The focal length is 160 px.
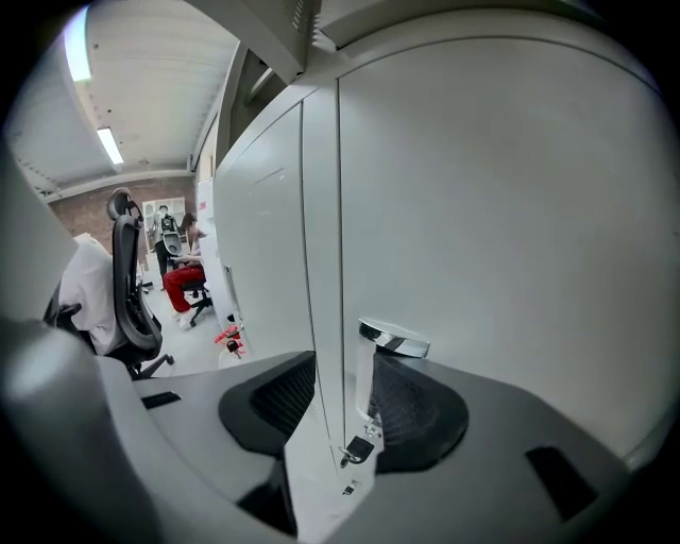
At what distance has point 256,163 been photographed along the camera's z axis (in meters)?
0.126

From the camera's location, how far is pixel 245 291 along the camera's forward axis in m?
0.213

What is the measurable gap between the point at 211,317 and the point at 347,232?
2.044 metres

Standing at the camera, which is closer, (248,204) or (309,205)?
(309,205)

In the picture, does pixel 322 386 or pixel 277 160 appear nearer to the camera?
pixel 277 160

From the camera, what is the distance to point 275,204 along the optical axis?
119 mm

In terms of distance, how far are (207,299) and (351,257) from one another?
7.042 feet

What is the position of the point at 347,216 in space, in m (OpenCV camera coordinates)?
(0.003, -0.029, 0.081)

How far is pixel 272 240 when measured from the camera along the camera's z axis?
0.437 ft

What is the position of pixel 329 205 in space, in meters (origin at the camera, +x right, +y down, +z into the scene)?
(-0.006, -0.038, 0.087)

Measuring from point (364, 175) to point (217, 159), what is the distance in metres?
0.330

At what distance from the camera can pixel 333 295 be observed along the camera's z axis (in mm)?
102

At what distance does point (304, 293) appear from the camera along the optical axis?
0.397 ft

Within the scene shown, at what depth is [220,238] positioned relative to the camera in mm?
257

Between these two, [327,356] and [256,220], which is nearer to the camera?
[327,356]

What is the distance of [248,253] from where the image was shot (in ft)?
0.577
